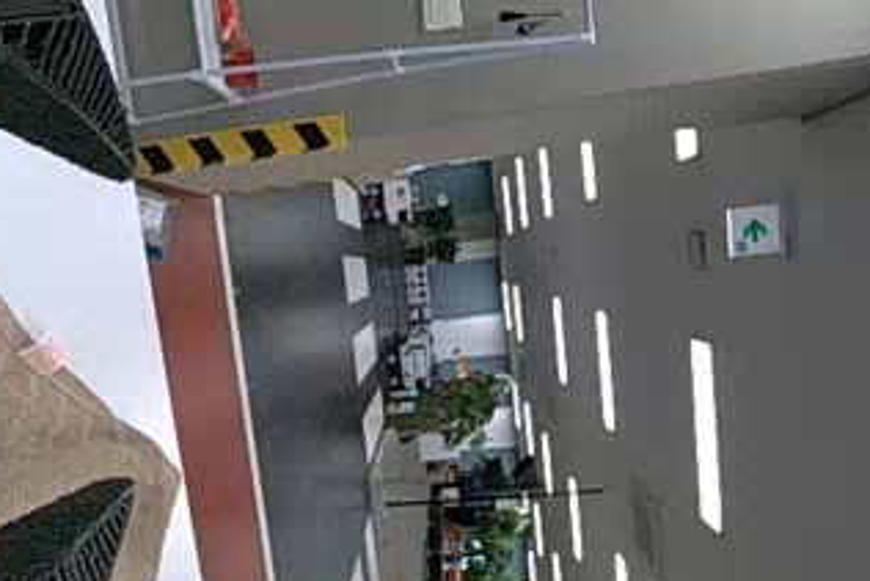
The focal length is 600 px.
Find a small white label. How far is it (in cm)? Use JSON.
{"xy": [755, 221], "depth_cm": 273.6}
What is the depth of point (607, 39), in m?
1.868
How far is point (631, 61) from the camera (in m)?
1.867
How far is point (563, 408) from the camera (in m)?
7.986
